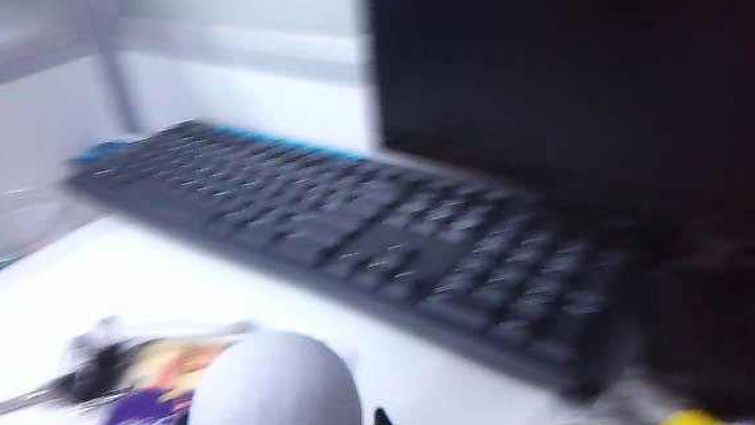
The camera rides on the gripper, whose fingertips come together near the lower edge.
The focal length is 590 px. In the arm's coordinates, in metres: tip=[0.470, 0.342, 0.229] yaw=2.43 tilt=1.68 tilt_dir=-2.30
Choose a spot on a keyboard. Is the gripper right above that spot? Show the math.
Keyboard: pixel (507, 280)
Going straight down, the gripper lands at: (289, 417)
Offset right in the image ≈ 0.077 m
Offset up in the image ≈ 0.191 m
Image right, in the arm's axes = (cos(yaw), sin(yaw)) = (cos(2.43), sin(2.43)) = (-0.757, 0.653)
Image up, in the arm's axes = (-sin(yaw), cos(yaw)) = (-0.653, -0.757)
Move = offset right × image right + offset up × image up = 0.077 × (-0.757, 0.653) + 0.191 × (-0.653, -0.757) = (-0.183, -0.094) m
Goal = tip + move = (0.470, 0.342) + (-0.183, -0.094) = (0.287, 0.248) m
Length of the move = √((-0.183)² + (-0.094)²) = 0.206 m
Lined up (within 0.02 m)? 0.206 ≥ 0.02, so no
